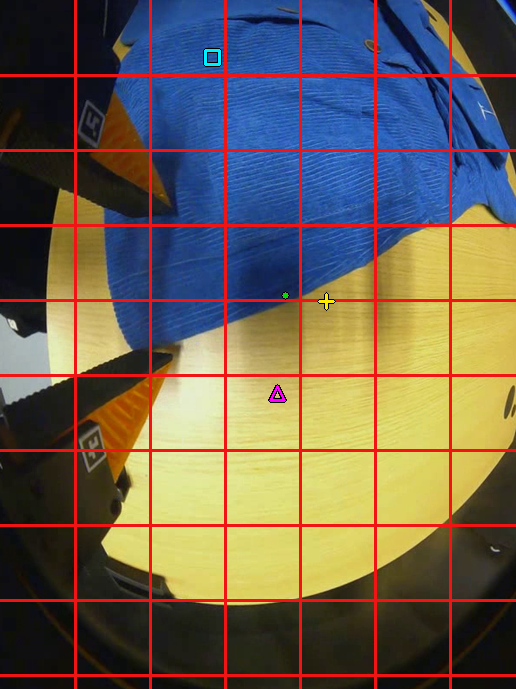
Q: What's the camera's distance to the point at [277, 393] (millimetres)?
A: 175 millimetres
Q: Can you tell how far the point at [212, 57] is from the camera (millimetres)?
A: 119 millimetres
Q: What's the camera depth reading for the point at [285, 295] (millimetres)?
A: 166 millimetres
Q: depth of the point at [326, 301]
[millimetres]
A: 171 millimetres
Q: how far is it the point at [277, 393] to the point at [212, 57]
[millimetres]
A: 256 millimetres
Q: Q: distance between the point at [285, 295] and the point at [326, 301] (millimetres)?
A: 31 millimetres
